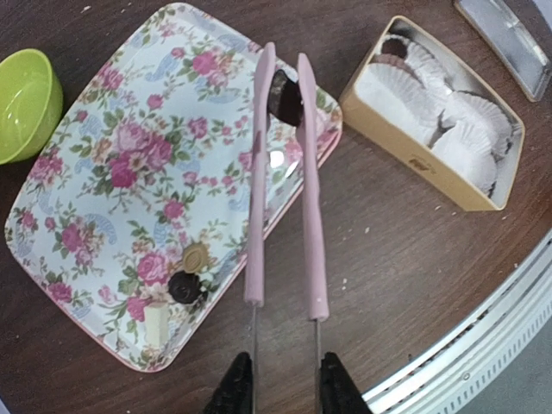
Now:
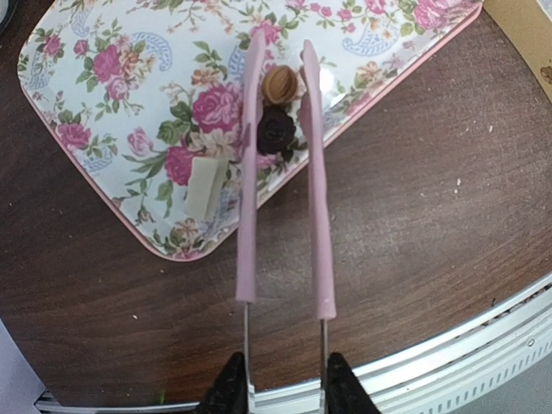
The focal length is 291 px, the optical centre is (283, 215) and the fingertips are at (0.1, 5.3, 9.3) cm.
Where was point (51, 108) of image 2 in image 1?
[38, 271]
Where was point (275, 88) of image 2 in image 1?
[189, 264]
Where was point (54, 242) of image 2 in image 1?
[58, 364]
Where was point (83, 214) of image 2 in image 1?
[76, 344]
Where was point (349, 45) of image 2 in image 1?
[234, 204]
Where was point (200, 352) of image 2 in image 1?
out of view
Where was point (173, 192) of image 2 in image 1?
[137, 327]
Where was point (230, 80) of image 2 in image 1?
[157, 248]
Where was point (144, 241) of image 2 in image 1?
[124, 361]
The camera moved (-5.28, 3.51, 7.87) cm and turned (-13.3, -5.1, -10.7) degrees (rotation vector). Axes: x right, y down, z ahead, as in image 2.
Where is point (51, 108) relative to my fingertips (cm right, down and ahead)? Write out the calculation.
Match in image 1: (38, 271)
Lens distortion: too large to triangulate
Depth by eye ≈ 14.9 cm
Right of the camera ≈ -16.2 cm
Down from the camera ≈ -7.5 cm
From the fingertips = (right, down, depth) − fingertips = (-16.2, -7.5, 14.9) − (0.1, 5.3, 9.3) = (-16.3, -12.8, 5.6) cm
Would the fingertips close on that exact spot? no
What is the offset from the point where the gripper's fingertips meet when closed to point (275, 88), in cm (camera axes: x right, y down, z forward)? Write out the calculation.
Match in image 1: (189, 264)
Lens distortion: too large to triangulate
Depth by eye ≈ 14.3 cm
Right of the camera ≈ -0.4 cm
Down from the camera ≈ -6.7 cm
From the fingertips = (right, down, depth) − fingertips = (-0.4, -6.7, 14.3) − (0.1, 5.3, 9.3) = (-0.5, -12.0, 5.0) cm
Would the fingertips close on that exact spot? no
